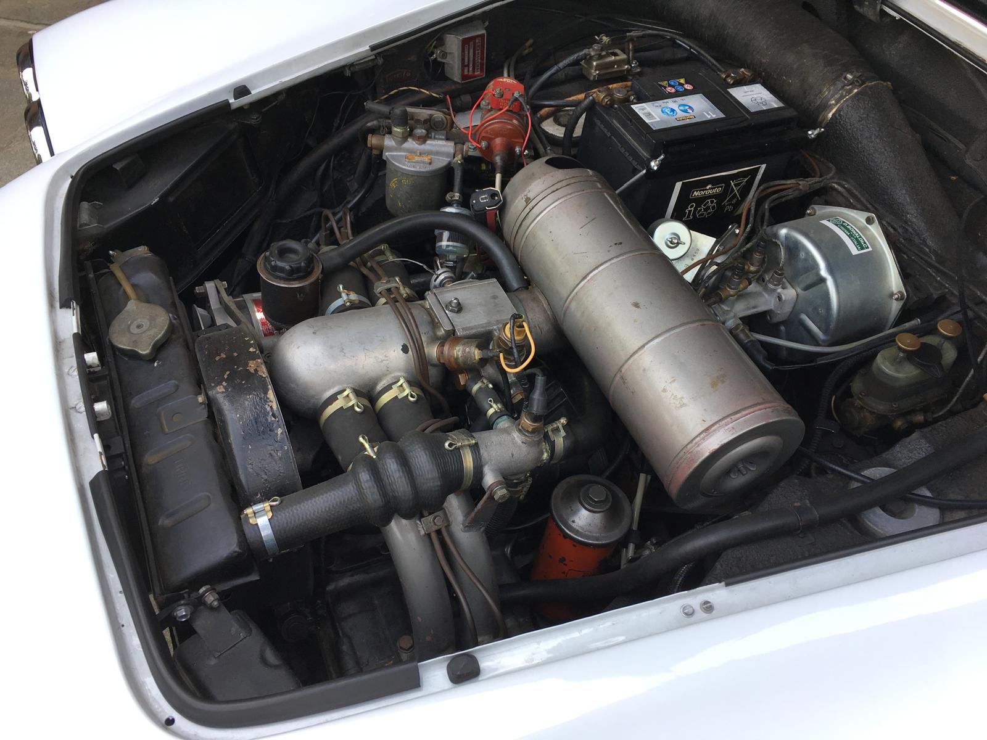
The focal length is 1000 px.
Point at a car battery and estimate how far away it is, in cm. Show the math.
Pixel: (691, 144)
Opposite edges: (578, 152), (805, 140)
Span in pixels = √((805 − 578)² + (152 − 140)²) = 227 px
Real span ≈ 26.3 cm
Depth = focal length × real span / span in pixels = 1000 × 26.3 / 227 = 115.9 cm
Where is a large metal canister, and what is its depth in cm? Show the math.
Pixel: (646, 338)
Opposite edges: (525, 169), (753, 483)
Span in pixels = √((753 − 525)² + (483 − 169)²) = 388 px
Real span ≈ 37.0 cm
Depth = focal length × real span / span in pixels = 1000 × 37.0 / 388 = 95.4 cm
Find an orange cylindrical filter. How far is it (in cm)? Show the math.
Pixel: (580, 533)
Opposite edges: (543, 613), (605, 478)
Span in pixels = √((605 − 543)² + (613 − 478)²) = 149 px
Real span ≈ 15.1 cm
Depth = focal length × real span / span in pixels = 1000 × 15.1 / 149 = 101.3 cm
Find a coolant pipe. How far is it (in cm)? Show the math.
Pixel: (392, 486)
Opposite edges: (247, 533), (540, 435)
Span in pixels = √((540 − 247)² + (533 − 435)²) = 309 px
Real span ≈ 26.8 cm
Depth = focal length × real span / span in pixels = 1000 × 26.8 / 309 = 86.7 cm
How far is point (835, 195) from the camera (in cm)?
121.8
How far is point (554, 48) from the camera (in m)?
1.423
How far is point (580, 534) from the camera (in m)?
1.008
